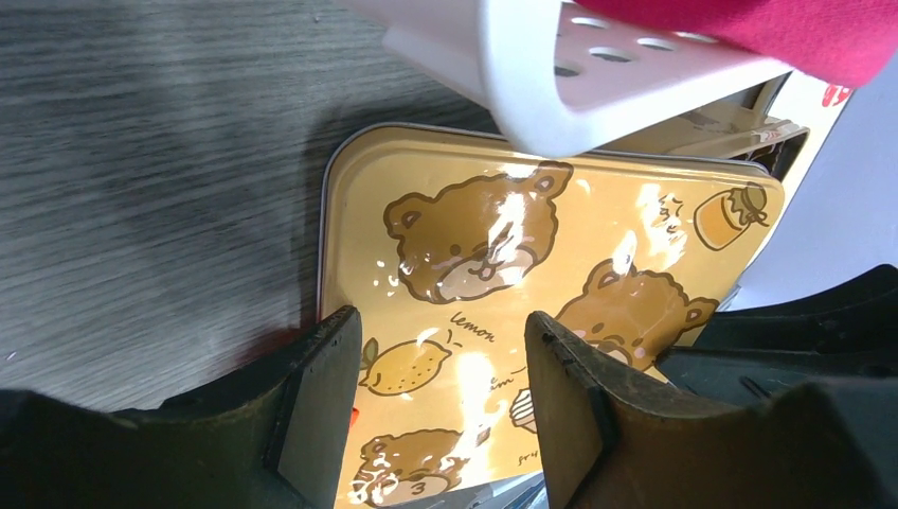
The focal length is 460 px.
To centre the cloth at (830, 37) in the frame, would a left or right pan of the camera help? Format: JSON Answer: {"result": "right"}
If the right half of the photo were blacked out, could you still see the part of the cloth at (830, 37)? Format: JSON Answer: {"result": "no"}
